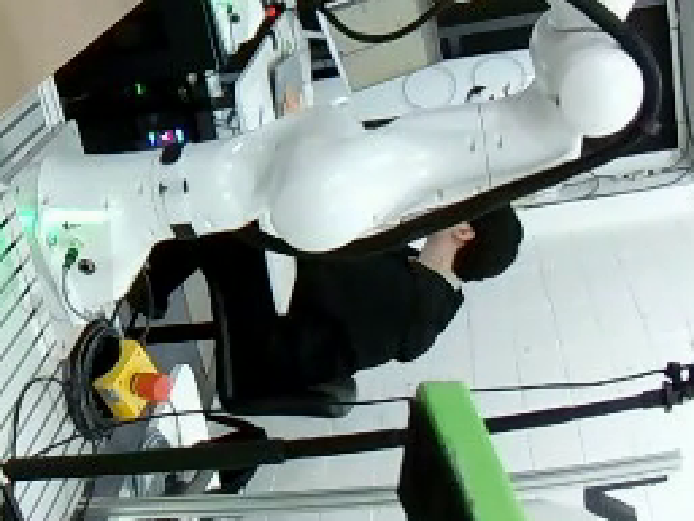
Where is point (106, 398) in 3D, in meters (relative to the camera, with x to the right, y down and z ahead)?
(-0.299, 0.179, 1.211)

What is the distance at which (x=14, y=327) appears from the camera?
104.7 cm

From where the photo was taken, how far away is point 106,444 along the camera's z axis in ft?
4.07

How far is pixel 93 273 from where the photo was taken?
45.28 inches

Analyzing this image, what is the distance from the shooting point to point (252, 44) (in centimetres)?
234.8

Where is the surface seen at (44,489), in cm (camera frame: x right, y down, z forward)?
(-33.8, 27.1, 107.3)

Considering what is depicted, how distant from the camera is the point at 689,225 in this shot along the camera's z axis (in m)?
3.93

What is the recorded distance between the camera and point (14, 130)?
108.1cm

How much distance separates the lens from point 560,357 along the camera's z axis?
10.911 feet

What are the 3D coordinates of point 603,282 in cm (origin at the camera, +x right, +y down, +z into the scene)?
(99.1, 9.7, 370.4)

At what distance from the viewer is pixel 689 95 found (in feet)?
13.69

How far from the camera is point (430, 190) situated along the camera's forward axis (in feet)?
3.44
